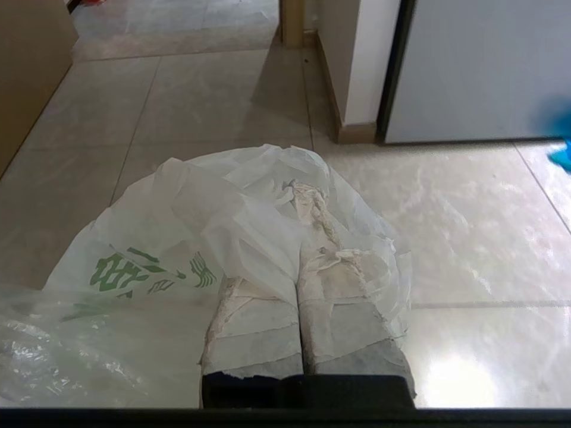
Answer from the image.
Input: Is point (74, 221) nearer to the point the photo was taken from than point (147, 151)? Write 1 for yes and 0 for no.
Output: 1
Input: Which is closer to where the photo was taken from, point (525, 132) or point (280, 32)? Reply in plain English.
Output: Point (525, 132) sits closer.
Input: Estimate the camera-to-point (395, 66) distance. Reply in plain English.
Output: Estimated at 3.4 feet.
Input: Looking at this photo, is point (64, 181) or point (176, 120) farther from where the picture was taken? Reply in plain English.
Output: It would be point (176, 120).
